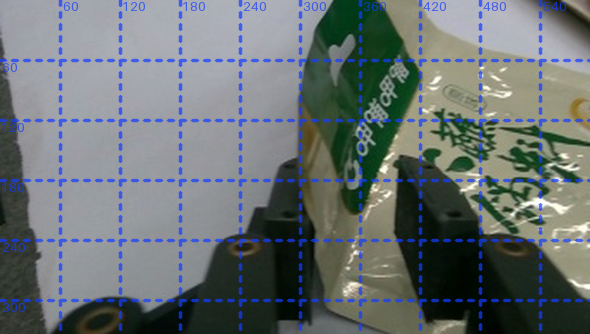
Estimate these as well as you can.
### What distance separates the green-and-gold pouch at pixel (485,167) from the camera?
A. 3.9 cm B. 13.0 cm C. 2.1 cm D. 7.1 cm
B.

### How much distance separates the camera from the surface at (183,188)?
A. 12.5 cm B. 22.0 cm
A.

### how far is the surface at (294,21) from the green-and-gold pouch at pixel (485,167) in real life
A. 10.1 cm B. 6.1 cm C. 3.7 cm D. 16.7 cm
A.

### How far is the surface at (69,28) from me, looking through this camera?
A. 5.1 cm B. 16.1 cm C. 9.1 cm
B.

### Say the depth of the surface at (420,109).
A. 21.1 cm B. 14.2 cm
B.

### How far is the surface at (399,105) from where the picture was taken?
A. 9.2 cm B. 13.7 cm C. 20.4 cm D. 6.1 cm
B.

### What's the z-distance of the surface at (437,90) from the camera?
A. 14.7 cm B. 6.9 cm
A.

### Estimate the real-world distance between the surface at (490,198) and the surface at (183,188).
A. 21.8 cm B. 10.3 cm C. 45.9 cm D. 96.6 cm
B.

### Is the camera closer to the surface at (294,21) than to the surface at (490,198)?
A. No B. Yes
A.

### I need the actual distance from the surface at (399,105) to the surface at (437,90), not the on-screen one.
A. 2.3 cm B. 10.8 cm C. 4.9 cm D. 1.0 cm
A.

